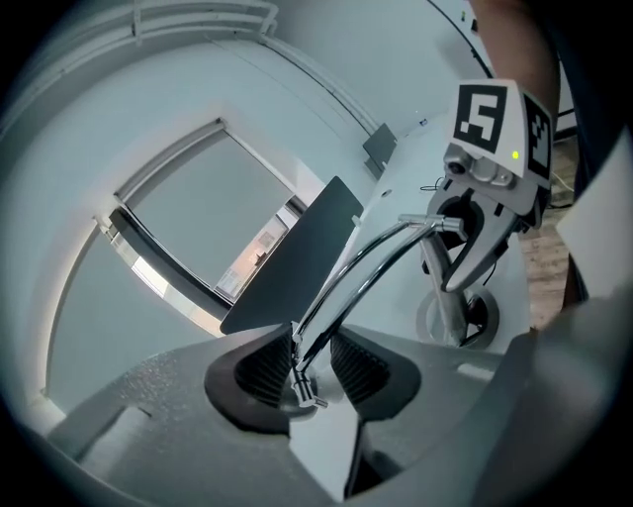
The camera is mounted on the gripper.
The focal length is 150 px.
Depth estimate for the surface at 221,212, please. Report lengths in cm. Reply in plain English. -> From the lens, the surface at 221,212 is about 64.3 cm away.
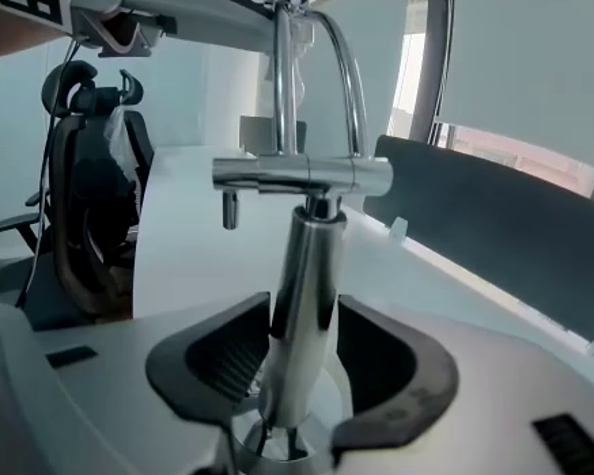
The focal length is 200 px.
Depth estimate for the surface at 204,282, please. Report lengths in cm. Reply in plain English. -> From the lens, the surface at 204,282 is about 32.2 cm away.
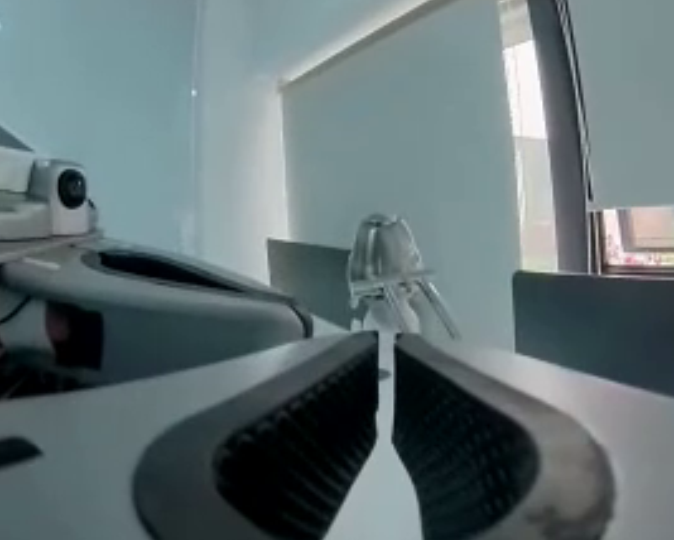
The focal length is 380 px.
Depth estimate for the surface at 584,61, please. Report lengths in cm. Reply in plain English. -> From the lens, the surface at 584,61 is about 62.2 cm away.
